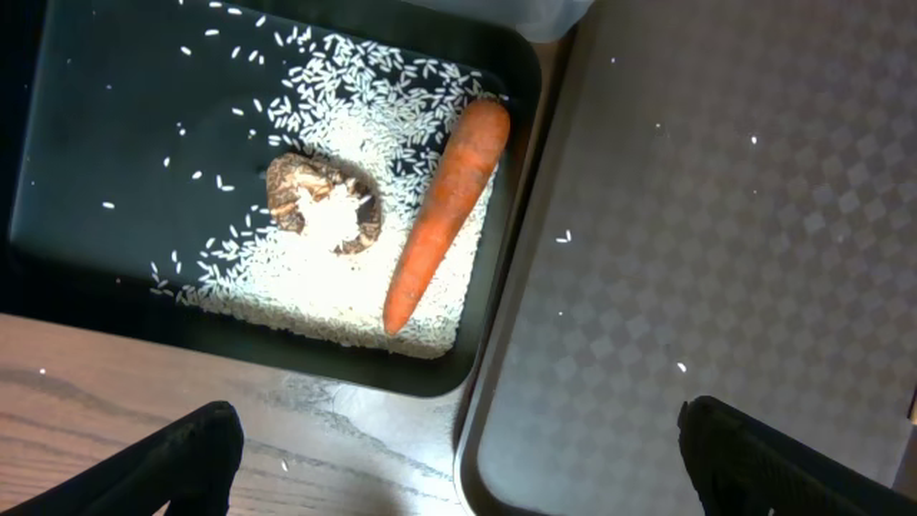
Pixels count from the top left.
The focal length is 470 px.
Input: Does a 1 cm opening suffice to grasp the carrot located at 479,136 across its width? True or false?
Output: false
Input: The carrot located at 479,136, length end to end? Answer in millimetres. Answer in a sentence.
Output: Tip to tip, the carrot located at 479,136 measures about 132 mm.
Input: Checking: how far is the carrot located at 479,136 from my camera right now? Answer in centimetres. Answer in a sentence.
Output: The distance from the camera to the carrot located at 479,136 is 23.1 cm.
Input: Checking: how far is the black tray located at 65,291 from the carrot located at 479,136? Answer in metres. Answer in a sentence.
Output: In the real scene, the black tray located at 65,291 and the carrot located at 479,136 are separated by 0.240 m, point to point.
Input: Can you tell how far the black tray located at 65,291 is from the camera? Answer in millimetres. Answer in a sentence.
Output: The distance between the lens and the black tray located at 65,291 is 252 mm.
